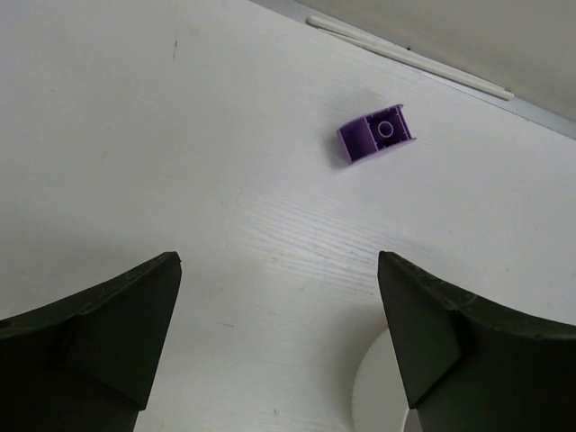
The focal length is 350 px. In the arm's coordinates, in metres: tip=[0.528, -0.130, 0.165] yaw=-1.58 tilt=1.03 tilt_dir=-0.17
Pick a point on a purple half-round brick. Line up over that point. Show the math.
Purple half-round brick: at (379, 130)
Going straight down, the gripper lands at: (238, 261)
Error right in the image ≈ 0.117 m
Error up in the image ≈ 0.111 m
Image right, in the arm's axes = (cos(yaw), sin(yaw)) = (cos(-1.58), sin(-1.58)) = (-0.009, -1.000)
Image up, in the arm's axes = (-sin(yaw), cos(yaw)) = (1.000, -0.009)
Move = error right × image right + error up × image up = 0.117 × (-0.009, -1.000) + 0.111 × (1.000, -0.009) = (0.110, -0.118) m
New position = tip + move = (0.528, -0.130) + (0.110, -0.118) = (0.638, -0.248) m
Distance to move = √(0.110² + (-0.118)²) = 0.161 m
Lined up to begin with (within 0.02 m)? 0.161 ≥ 0.02, so no
